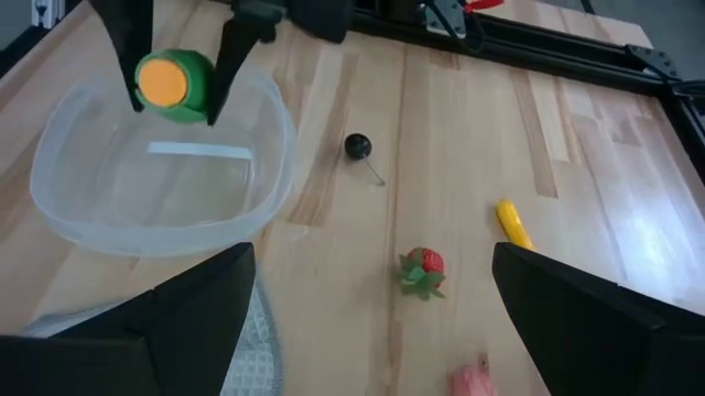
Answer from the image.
Before grasping the strawberry @ (422, 263), does the gripper need to go left?
A. Yes
B. No
-> B. No
how far forward must the claw go to be level with the small dark ball @ (358, 144)
A. 0.506 metres
B. 0.226 metres
C. 0.338 metres
D. 0.151 metres
-> B. 0.226 metres
The small dark ball @ (358, 144) sideways from the fingers: how far?
-> left: 0.005 metres
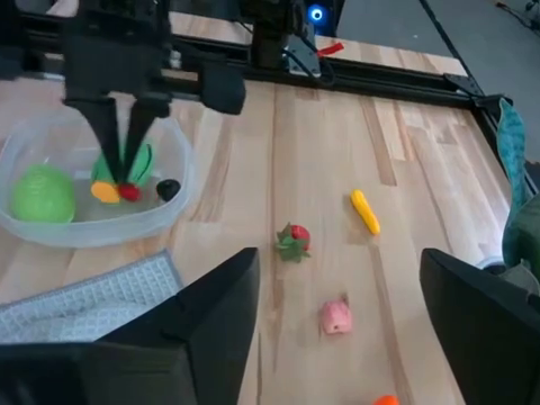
Before grasping the green ball @ (43, 190), does the gripper need to go left?
A. Yes
B. No
-> A. Yes
how far forward must the claw go to be level with the small dark ball @ (168, 186)
A. 0.493 metres
B. 0.266 metres
C. 0.914 metres
D. 1.694 metres
-> B. 0.266 metres
The small dark ball @ (168, 186) sideways from the fingers: how far?
A. left: 0.164 metres
B. right: 0.164 metres
-> A. left: 0.164 metres
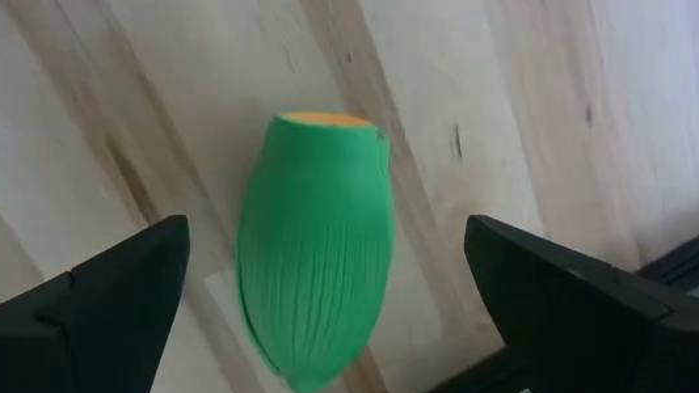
The green ribbed toy vegetable @ (318, 223) sideways from the fingers: how far?
-> left: 0.006 metres
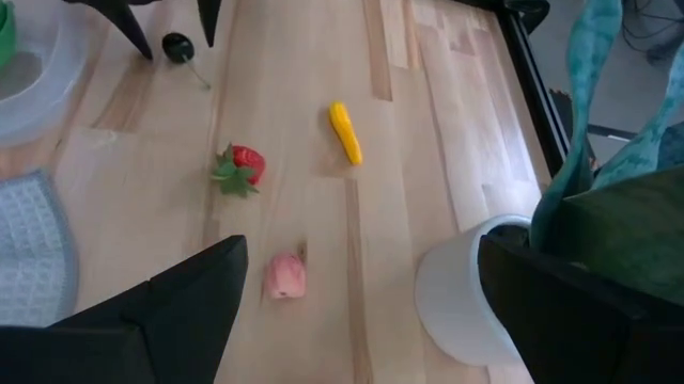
The small dark ball @ (176, 44) sideways from the fingers: how far?
A. right: 0.147 metres
B. left: 0.147 metres
-> B. left: 0.147 metres
